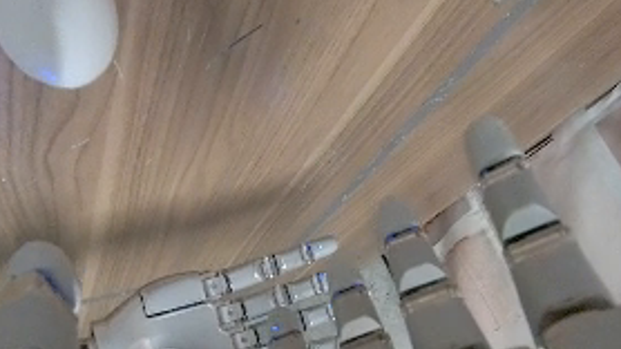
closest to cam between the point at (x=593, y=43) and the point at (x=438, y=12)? the point at (x=438, y=12)
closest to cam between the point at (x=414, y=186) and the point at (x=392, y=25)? the point at (x=392, y=25)
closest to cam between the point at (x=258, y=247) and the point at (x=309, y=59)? the point at (x=309, y=59)
